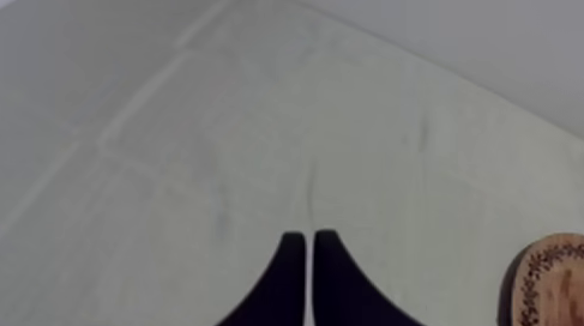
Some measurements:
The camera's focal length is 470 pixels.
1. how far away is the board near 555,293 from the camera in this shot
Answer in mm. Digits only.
365
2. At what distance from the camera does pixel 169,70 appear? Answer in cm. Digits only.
47.7
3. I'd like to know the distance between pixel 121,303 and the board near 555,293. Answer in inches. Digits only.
14.4
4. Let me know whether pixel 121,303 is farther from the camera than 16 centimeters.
Yep.
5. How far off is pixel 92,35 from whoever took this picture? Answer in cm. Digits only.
49.2
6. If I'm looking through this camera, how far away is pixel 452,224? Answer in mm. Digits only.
416
